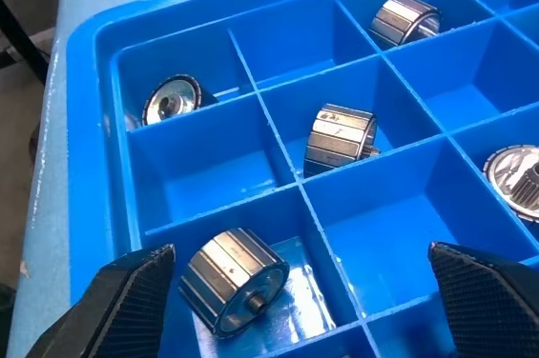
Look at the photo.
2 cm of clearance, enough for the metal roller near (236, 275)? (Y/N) N.
